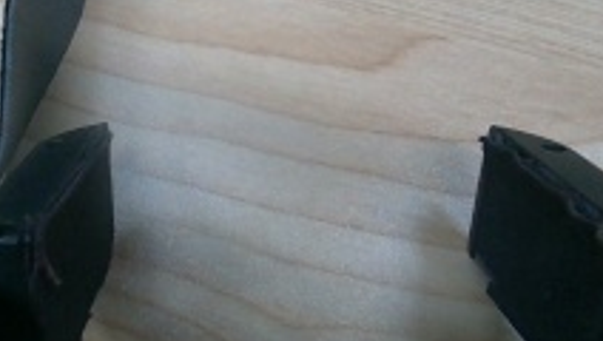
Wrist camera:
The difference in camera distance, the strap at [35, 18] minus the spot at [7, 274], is 30 millimeters.
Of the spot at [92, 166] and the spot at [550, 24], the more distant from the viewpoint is the spot at [550, 24].
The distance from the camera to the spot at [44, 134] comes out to 114 millimeters.
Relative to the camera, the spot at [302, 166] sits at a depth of 117 millimeters.
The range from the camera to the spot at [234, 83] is 124 millimeters.
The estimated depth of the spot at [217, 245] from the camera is 109 millimeters.
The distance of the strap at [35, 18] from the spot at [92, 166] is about 29 millimeters.
